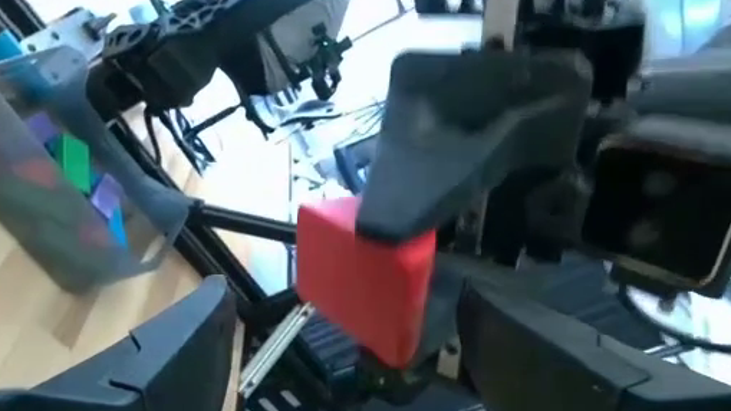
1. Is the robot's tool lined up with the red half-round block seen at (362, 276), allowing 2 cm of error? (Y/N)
Y.
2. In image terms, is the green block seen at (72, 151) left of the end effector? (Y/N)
Y.
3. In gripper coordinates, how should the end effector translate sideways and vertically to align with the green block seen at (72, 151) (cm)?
left by 23.2 / down by 3.5
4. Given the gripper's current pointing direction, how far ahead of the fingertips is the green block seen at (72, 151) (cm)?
34.4
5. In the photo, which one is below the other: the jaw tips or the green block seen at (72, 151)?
The jaw tips.
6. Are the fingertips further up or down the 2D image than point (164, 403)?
Up.
